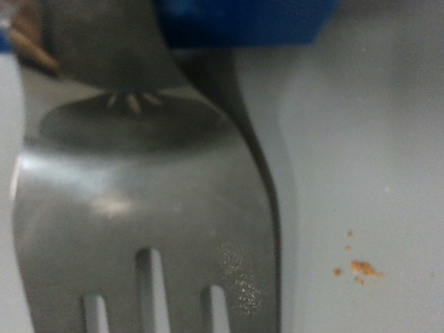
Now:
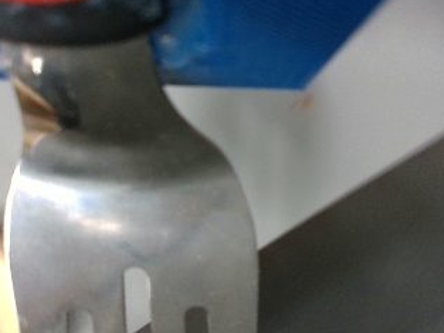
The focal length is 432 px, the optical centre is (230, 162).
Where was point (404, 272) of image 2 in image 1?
out of view
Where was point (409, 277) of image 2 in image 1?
out of view
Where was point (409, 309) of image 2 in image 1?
out of view
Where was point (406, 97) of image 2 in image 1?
out of view
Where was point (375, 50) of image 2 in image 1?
out of view
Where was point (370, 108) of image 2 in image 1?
out of view
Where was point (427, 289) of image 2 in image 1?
out of view
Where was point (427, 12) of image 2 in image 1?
out of view
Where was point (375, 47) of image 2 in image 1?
out of view
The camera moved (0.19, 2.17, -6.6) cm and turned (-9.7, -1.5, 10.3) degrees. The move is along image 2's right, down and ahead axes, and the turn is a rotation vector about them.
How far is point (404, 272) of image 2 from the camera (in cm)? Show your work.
Same point in image 1: out of view, so can't triangulate
Estimated depth ~ 30.9 cm
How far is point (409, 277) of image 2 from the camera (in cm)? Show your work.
Same point in image 1: out of view, so can't triangulate
Estimated depth ~ 30.5 cm
